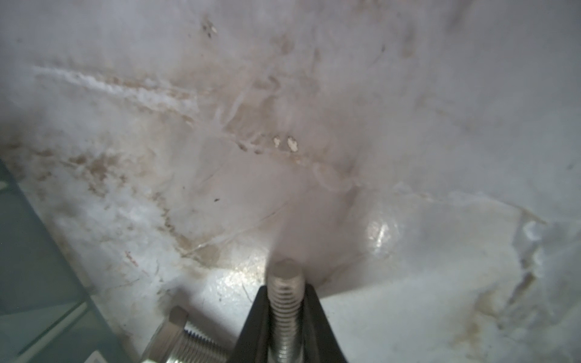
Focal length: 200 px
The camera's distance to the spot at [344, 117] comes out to 0.072 m.
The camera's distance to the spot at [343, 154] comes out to 0.076 m.
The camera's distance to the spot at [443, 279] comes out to 0.086 m.
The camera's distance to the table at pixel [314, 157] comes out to 0.078 m.
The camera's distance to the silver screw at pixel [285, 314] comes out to 0.081 m.
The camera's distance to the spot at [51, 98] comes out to 0.083 m.
